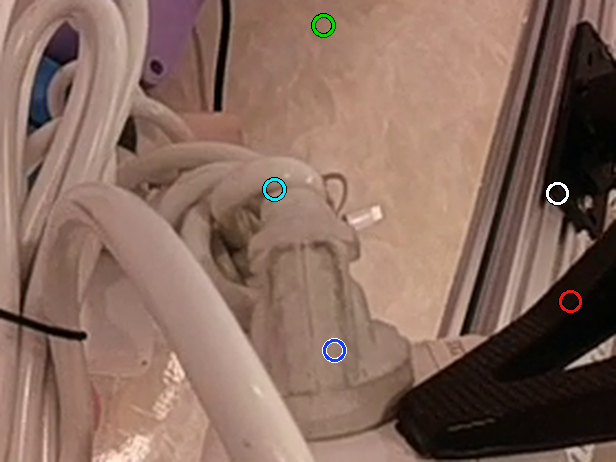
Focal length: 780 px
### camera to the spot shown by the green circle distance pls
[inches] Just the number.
15.7

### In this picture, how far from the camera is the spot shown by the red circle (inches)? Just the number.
5.2

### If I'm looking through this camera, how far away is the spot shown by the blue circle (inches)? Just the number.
4.7

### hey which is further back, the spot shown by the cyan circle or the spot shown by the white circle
spot shown by the white circle

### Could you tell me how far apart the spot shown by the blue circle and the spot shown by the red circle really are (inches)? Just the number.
1.8

